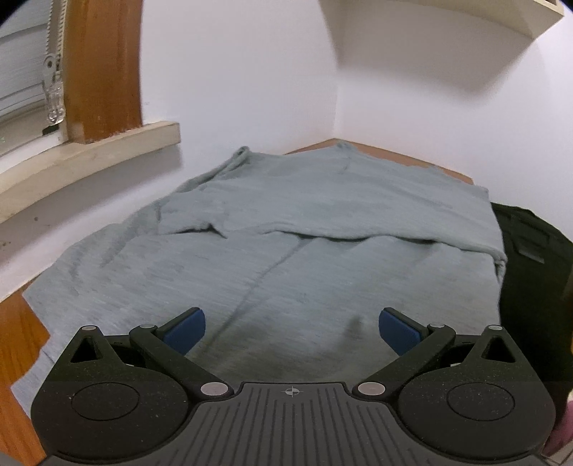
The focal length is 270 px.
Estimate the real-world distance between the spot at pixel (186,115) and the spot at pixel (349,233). 268mm
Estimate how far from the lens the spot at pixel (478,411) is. 40mm
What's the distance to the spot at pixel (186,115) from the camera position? 316mm
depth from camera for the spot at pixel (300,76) 489mm
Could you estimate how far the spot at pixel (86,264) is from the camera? 197mm
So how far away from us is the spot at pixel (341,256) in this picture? 244mm
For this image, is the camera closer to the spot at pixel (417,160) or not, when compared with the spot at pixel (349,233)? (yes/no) no
